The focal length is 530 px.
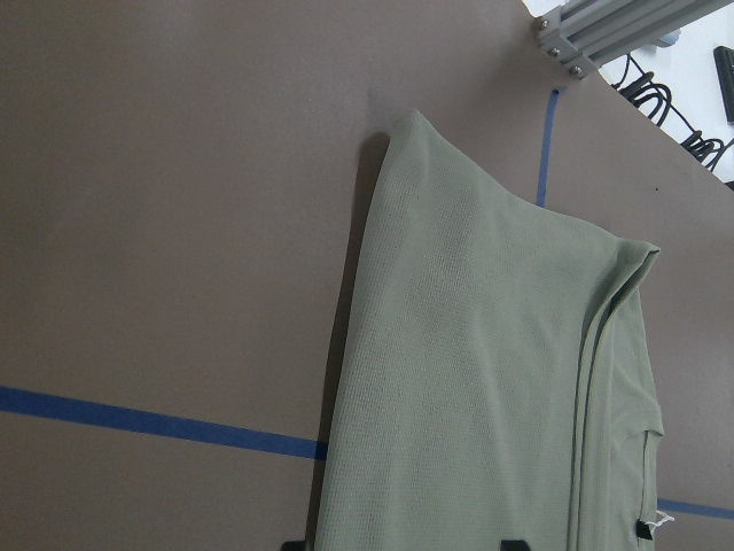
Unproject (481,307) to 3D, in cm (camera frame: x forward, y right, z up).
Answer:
(40.1, 8.5, -2.1)

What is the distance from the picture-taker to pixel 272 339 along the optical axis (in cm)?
30.1

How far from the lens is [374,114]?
36.9 cm

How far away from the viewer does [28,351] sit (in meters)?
0.235

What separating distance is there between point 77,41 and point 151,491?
0.734 feet

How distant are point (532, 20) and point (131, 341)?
44.2 centimetres

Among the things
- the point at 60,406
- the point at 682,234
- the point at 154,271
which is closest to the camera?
the point at 60,406

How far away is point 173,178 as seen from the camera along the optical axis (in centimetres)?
28.2

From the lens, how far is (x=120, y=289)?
260 mm

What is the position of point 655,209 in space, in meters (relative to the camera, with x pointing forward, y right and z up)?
(0.576, 0.311, 0.075)

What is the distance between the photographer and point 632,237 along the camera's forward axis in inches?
21.40

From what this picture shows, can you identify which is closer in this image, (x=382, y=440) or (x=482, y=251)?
(x=382, y=440)

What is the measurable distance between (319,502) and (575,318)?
28.0cm

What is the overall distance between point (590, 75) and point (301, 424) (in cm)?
45.1

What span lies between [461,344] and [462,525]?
121mm

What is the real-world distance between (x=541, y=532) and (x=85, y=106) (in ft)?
1.356

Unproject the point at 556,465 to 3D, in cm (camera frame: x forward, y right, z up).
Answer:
(42.4, 15.1, -14.9)

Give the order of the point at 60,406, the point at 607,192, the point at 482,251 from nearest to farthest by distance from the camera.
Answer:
the point at 60,406 < the point at 482,251 < the point at 607,192

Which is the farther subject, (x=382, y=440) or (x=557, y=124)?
(x=557, y=124)

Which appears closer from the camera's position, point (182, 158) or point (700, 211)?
point (182, 158)

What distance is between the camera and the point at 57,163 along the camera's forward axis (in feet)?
0.827

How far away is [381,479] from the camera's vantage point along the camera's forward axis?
32.7 cm

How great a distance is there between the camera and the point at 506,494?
0.388 metres
